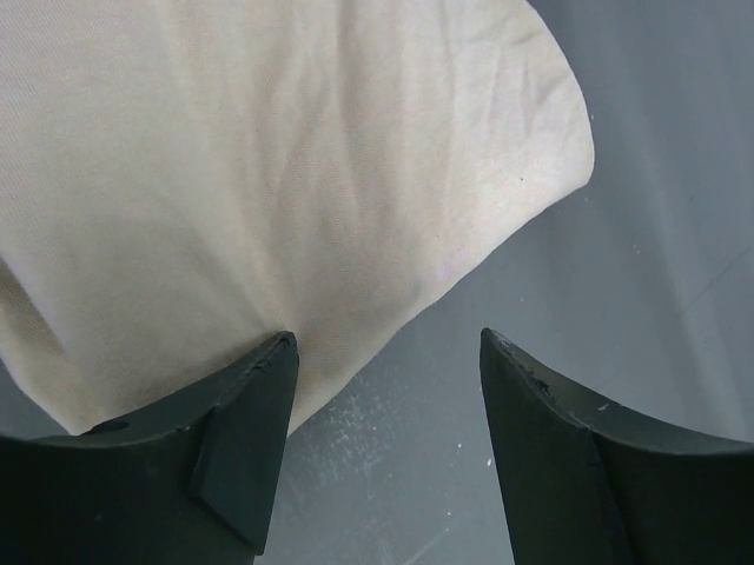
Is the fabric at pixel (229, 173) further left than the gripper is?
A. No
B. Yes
B
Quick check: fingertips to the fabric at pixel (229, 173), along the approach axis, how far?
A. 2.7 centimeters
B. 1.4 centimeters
A
